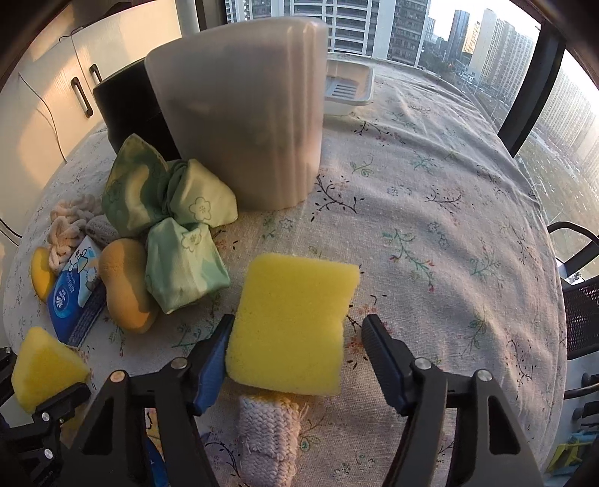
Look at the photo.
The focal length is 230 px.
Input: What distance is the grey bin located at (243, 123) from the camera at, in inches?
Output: 4.0 inches
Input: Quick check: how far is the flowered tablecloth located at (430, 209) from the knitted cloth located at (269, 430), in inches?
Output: 7.2 inches
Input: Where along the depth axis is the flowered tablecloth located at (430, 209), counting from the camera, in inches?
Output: 6.3 inches
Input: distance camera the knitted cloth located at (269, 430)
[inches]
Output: 3.1 inches
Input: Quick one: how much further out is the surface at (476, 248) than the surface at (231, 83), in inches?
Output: 2.4 inches
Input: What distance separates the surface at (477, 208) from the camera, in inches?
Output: 6.5 inches
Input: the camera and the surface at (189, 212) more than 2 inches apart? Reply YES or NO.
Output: YES
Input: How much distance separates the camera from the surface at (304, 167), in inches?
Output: 5.5 inches
